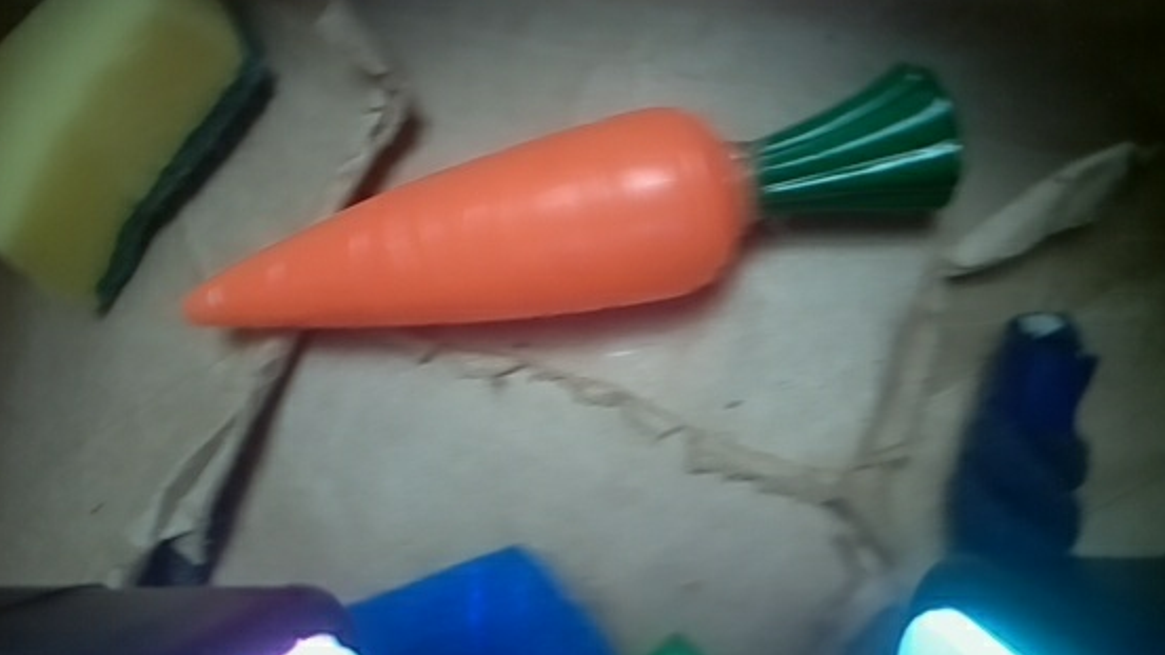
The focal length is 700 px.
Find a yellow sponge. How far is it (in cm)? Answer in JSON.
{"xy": [87, 106], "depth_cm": 10.8}
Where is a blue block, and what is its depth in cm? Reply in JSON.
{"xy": [470, 647], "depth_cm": 9.9}
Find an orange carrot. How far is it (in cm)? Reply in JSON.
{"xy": [506, 247], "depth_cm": 10.0}
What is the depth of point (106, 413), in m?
0.130
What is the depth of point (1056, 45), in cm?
10.5
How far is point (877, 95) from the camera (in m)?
0.097
